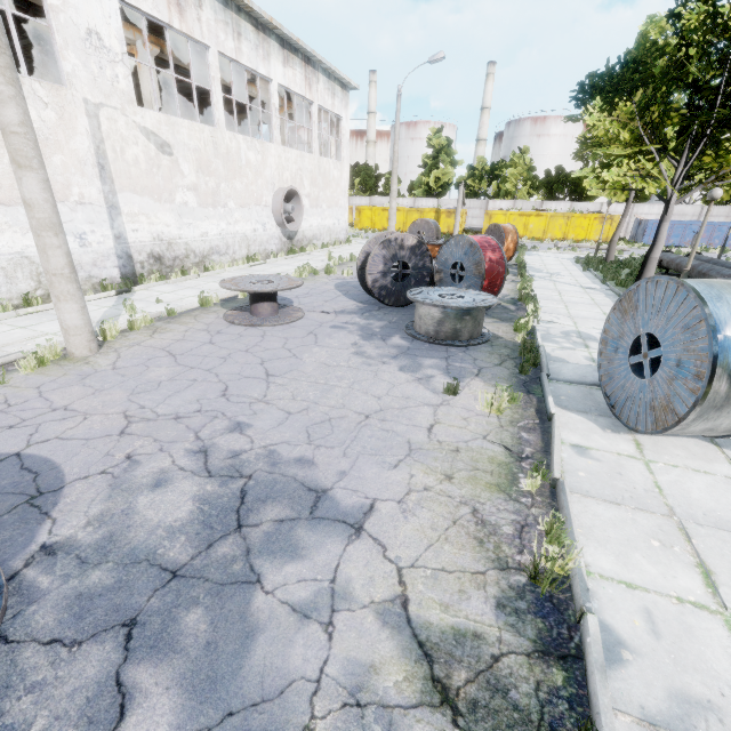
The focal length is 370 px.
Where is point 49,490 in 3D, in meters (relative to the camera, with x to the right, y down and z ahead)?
(-3.24, 1.28, 3.75)

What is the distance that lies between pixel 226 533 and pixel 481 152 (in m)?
78.0

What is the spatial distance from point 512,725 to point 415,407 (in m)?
3.70

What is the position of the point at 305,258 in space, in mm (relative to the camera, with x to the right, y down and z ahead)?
(-3250, -5789, 19812)

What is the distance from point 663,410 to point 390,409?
11.3 ft

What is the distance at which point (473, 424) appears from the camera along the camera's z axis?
16.9 feet

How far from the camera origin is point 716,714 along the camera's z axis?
87.8 inches

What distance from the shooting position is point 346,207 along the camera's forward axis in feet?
88.5

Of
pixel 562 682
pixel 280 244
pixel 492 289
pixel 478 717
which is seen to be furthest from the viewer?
pixel 280 244

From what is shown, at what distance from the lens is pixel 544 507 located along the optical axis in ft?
12.3

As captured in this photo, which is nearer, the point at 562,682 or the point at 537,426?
the point at 562,682

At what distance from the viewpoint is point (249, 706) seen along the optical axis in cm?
220

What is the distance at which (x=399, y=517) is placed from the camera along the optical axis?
3559mm

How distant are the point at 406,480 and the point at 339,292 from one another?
930 cm

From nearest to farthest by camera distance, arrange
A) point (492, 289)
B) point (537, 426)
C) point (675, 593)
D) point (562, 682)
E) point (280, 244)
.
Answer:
point (562, 682) → point (675, 593) → point (537, 426) → point (492, 289) → point (280, 244)

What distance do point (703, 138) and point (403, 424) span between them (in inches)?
465

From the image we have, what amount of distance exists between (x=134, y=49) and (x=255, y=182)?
241 inches

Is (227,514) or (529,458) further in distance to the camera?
(529,458)

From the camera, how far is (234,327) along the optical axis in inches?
344

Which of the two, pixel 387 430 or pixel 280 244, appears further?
pixel 280 244

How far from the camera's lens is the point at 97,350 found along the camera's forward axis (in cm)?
710

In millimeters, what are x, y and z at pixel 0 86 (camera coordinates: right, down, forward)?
(-5238, -4008, 5246)

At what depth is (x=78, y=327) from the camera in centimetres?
670
